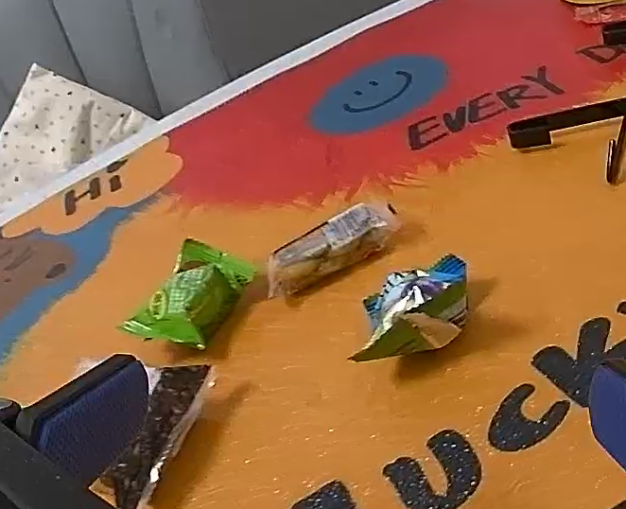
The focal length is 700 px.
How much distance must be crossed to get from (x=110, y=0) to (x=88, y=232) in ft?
2.120

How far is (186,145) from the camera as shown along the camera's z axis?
500mm

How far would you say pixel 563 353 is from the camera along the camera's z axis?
242 millimetres

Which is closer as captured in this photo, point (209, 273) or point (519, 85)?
point (209, 273)

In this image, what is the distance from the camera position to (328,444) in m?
0.254

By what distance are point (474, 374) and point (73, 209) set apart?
1.139 feet

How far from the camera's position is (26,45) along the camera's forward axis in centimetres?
100.0

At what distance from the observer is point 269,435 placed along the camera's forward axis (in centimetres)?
26.8

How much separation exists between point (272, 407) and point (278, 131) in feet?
0.754

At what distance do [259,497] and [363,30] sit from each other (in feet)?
1.307

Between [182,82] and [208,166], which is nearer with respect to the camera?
[208,166]

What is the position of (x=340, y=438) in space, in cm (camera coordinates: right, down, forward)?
(1.0, 6.8, 25.5)

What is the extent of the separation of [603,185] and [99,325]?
26.4cm

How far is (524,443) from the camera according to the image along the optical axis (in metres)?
0.221

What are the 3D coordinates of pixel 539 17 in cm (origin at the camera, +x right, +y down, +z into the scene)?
(15.3, -15.9, 44.4)

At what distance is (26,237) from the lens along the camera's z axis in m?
0.496

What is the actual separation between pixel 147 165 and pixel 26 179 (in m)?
0.560

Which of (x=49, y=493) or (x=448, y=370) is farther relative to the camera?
(x=448, y=370)

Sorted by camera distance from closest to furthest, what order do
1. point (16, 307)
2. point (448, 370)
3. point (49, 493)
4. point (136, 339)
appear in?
point (49, 493), point (448, 370), point (136, 339), point (16, 307)

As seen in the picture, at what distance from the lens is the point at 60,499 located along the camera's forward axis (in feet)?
0.235

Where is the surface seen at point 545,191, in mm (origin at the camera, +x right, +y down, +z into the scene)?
(106, -28, 311)

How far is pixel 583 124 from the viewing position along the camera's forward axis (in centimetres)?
32.7

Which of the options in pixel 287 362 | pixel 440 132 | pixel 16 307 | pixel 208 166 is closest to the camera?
pixel 287 362
